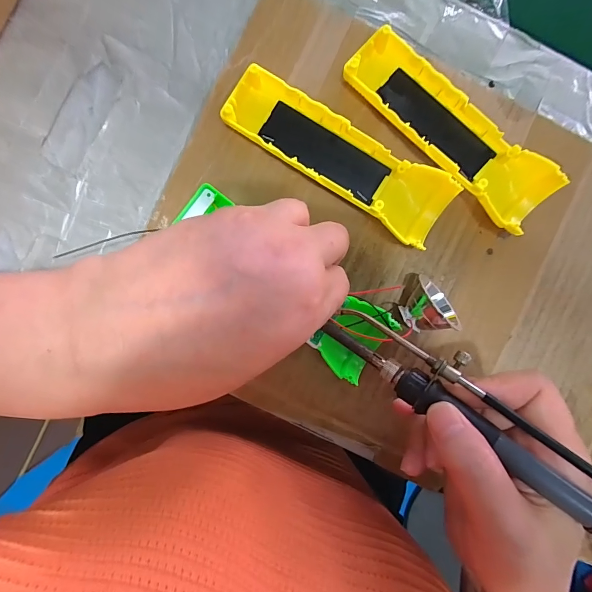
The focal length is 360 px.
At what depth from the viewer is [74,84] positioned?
0.257 metres

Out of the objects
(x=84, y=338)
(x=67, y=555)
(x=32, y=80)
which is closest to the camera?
(x=84, y=338)

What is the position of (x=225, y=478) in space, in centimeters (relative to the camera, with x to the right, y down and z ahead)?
(-4.0, 10.3, 20.3)

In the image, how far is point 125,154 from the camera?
25.8cm

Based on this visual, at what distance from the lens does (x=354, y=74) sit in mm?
243

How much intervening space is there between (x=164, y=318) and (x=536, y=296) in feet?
0.880

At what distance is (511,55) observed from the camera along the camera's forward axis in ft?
0.889

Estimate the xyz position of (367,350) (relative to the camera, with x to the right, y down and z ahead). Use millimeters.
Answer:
(42, 33, 214)

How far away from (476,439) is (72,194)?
0.297 m

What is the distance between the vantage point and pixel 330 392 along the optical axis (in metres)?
0.265

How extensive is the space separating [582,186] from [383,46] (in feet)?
0.591

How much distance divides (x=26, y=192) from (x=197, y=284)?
206 mm

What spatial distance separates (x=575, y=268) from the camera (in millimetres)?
269

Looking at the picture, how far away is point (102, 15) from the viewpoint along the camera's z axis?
10.06 inches

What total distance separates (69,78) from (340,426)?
1.047 feet

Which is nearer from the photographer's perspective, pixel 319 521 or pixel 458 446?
pixel 458 446

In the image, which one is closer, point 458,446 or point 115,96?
point 458,446

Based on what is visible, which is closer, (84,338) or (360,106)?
(84,338)

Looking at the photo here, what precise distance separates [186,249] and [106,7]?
0.773 feet

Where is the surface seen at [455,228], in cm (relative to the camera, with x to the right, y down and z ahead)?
(11.7, -5.0, 26.4)

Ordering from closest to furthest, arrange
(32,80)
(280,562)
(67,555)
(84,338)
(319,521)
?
1. (84,338)
2. (67,555)
3. (280,562)
4. (319,521)
5. (32,80)

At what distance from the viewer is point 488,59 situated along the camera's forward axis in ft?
0.888

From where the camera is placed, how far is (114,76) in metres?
0.256
